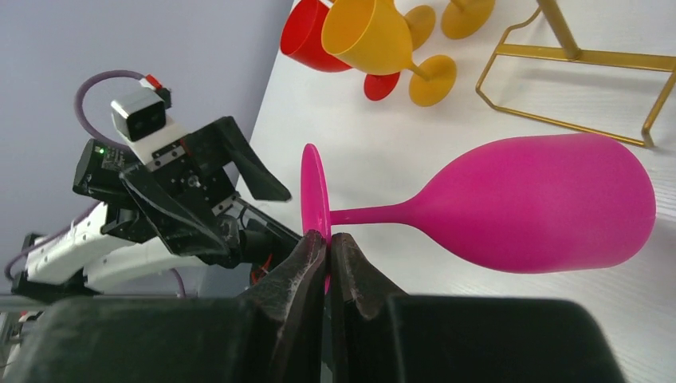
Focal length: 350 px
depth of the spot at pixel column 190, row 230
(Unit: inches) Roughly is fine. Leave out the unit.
13
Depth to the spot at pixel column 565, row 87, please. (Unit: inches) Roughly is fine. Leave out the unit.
14
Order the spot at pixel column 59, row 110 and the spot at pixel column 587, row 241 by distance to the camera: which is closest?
spot at pixel column 587, row 241
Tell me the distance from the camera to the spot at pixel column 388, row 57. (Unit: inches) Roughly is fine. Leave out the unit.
15
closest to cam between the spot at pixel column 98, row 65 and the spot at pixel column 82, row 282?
spot at pixel column 82, row 282
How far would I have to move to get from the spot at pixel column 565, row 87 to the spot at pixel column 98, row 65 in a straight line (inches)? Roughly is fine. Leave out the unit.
31
